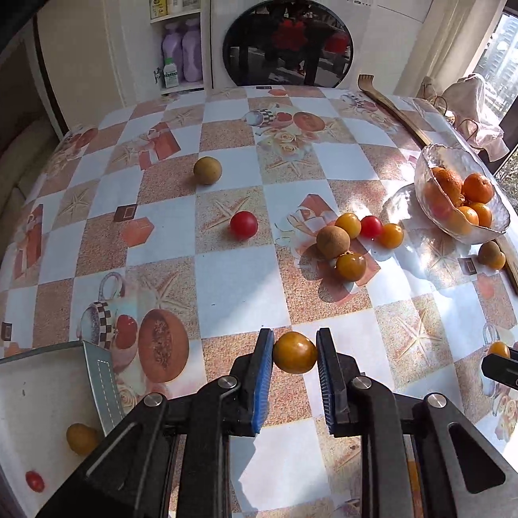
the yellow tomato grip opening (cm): 2.2
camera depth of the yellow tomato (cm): 11.0
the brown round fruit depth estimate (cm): 20.0
